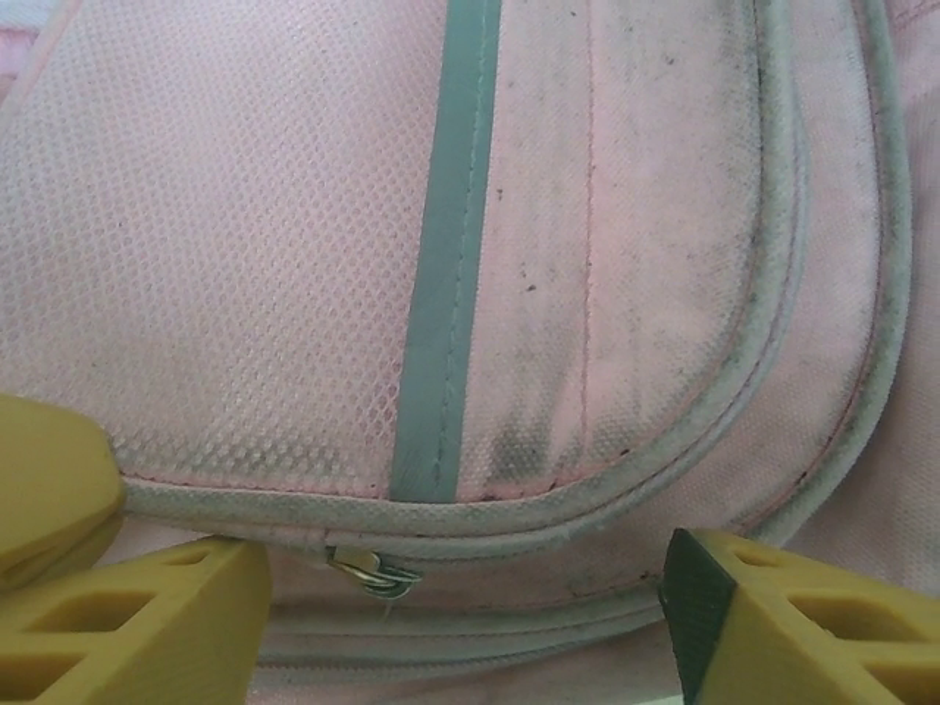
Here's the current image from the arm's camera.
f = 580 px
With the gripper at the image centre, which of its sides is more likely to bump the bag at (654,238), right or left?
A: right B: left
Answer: A
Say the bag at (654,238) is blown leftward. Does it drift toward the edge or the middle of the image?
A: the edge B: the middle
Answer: B
